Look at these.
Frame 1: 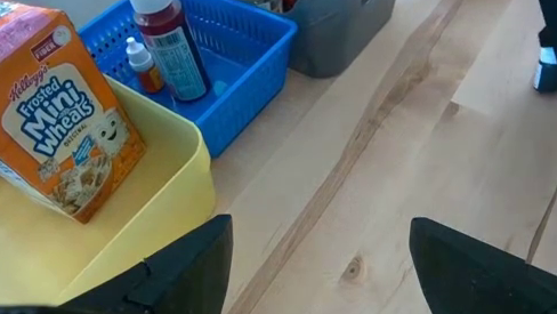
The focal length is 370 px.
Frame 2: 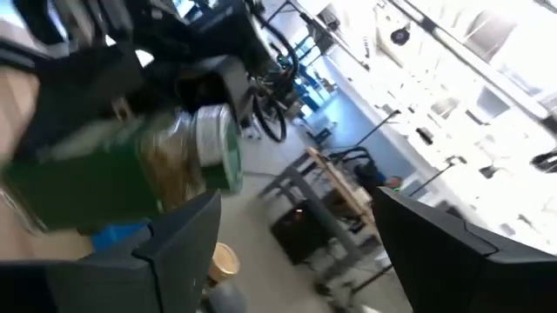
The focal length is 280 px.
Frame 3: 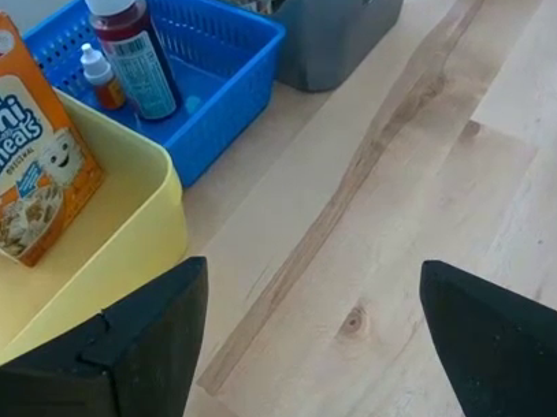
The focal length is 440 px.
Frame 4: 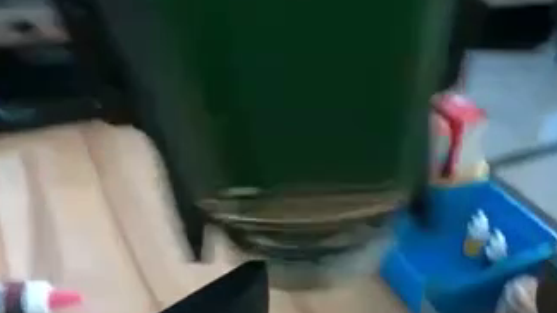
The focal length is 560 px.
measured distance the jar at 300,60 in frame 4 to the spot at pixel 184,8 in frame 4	2 cm
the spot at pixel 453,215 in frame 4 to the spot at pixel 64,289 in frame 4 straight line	37 cm
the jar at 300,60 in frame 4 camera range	9 cm
